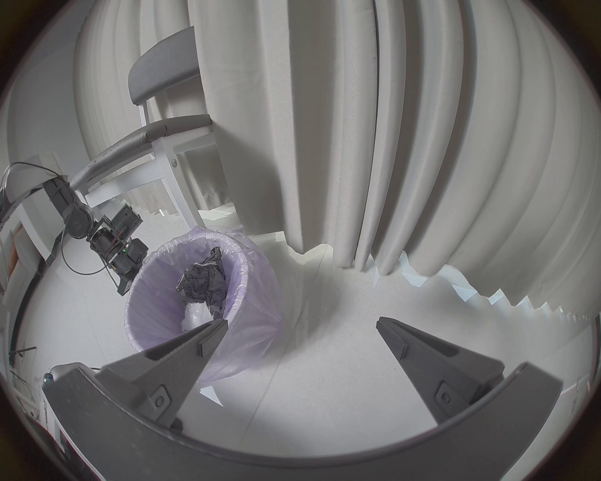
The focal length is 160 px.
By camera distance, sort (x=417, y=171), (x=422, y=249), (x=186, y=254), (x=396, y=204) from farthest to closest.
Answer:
(x=422, y=249)
(x=396, y=204)
(x=186, y=254)
(x=417, y=171)

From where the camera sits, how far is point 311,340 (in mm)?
357

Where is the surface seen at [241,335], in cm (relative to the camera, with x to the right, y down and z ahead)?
(-7.6, 12.1, 18.4)

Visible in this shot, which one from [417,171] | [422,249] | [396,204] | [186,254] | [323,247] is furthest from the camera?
[323,247]

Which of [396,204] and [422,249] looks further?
[422,249]

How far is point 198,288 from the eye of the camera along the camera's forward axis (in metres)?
0.27

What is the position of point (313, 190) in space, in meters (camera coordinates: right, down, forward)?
(0.031, -0.124, 0.387)

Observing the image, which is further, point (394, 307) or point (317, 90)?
point (394, 307)

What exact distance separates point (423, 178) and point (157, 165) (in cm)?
46.7

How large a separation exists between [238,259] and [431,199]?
0.44m

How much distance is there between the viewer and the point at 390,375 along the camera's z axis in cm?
27.3

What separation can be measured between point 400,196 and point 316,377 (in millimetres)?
429

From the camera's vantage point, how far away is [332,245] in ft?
1.66

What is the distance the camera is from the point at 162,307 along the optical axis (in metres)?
0.23

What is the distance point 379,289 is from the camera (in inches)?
17.35

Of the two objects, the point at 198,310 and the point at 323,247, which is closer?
the point at 198,310

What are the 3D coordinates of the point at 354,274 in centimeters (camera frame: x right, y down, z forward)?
(16.9, 10.2, 48.5)

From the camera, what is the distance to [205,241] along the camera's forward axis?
0.27 meters

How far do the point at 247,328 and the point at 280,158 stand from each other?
33.5cm

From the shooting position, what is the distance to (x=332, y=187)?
0.39 meters

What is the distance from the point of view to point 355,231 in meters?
0.37

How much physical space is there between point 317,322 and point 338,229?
0.24m
